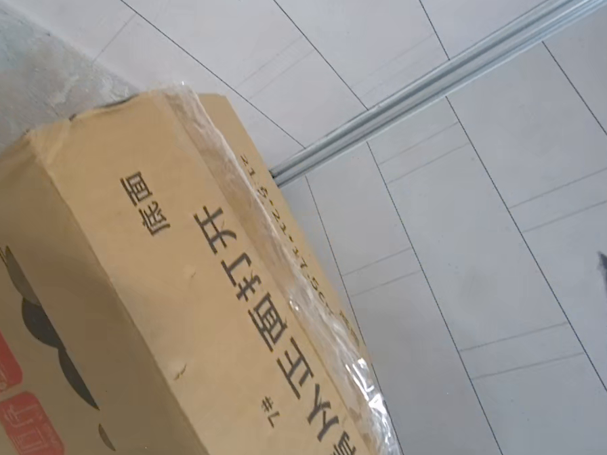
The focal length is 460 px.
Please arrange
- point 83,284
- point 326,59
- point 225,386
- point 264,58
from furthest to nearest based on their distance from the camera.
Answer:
point 326,59 > point 264,58 > point 225,386 > point 83,284

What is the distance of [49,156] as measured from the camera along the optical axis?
155 mm

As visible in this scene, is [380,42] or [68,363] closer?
[68,363]

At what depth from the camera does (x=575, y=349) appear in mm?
731

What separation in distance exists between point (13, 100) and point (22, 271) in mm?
296

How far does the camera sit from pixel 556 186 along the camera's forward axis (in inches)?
30.62

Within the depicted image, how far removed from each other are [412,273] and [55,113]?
23.92 inches

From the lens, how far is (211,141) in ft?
0.876

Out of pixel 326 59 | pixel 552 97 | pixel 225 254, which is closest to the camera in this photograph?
pixel 225 254

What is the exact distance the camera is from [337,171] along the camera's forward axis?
92.1 centimetres

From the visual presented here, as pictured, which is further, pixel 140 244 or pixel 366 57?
pixel 366 57

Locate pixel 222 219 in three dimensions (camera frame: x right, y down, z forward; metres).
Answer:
(-0.044, -0.004, 0.241)

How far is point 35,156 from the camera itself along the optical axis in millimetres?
151

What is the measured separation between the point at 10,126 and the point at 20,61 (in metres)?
0.091

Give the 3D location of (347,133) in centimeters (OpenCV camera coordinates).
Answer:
(6.8, -15.9, 90.5)

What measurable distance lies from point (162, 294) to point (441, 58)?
75.8cm

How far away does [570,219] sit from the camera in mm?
763

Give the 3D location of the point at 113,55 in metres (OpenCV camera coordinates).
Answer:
(-0.252, -0.218, 0.568)

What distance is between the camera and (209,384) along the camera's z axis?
0.607 feet

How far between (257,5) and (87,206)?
511mm

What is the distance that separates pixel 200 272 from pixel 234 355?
0.038 meters

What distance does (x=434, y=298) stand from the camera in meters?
0.810
